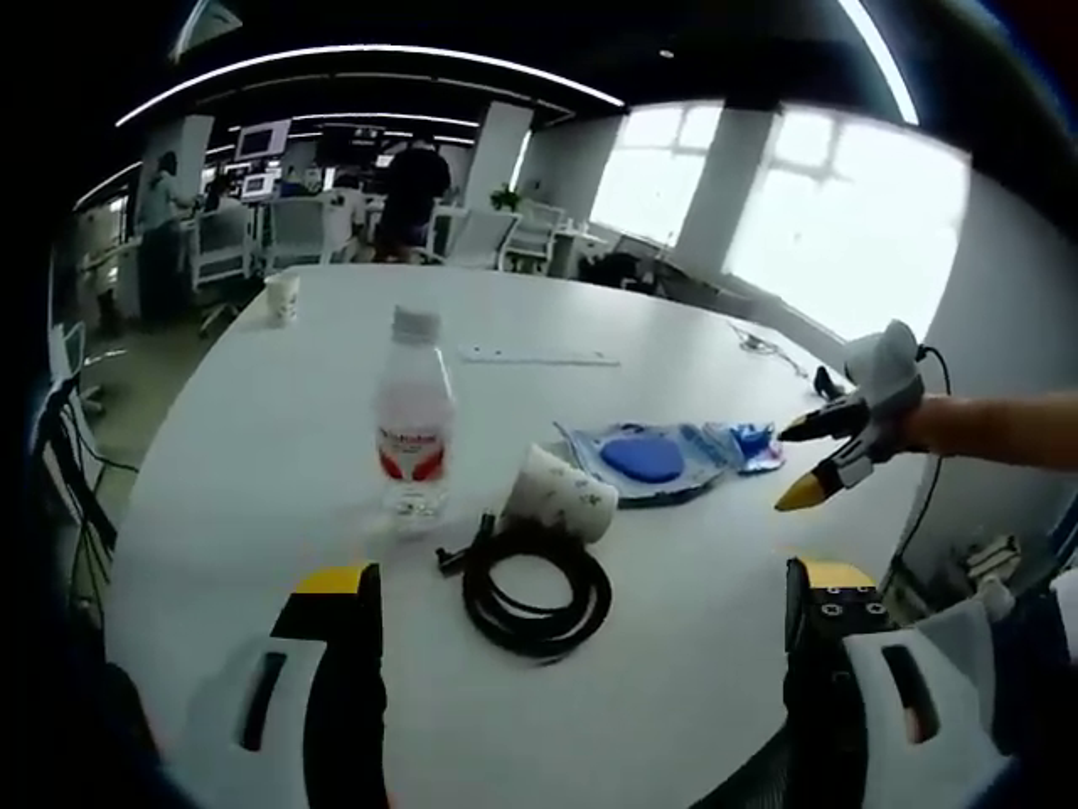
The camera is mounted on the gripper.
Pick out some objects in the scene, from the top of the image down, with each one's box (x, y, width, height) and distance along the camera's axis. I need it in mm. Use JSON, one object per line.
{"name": "green potted plant", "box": [490, 184, 32, 28], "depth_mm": 3039}
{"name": "white office chair", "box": [507, 201, 57, 72], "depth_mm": 3064}
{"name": "white office chair", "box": [419, 211, 101, 60], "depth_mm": 1977}
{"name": "white patterned paper cup", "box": [264, 271, 36, 56], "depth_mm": 418}
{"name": "clear plastic bottle", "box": [376, 307, 79, 221], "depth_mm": 197}
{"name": "white ruler", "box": [458, 346, 162, 21], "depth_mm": 542}
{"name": "blue wet wipes pack", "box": [556, 423, 172, 84], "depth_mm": 399}
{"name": "blue wet wipes pack", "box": [702, 423, 83, 52], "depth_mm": 497}
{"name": "white patterned paper cup", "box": [502, 445, 116, 98], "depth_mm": 262}
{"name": "coiled black cable", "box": [440, 516, 173, 145], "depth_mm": 211}

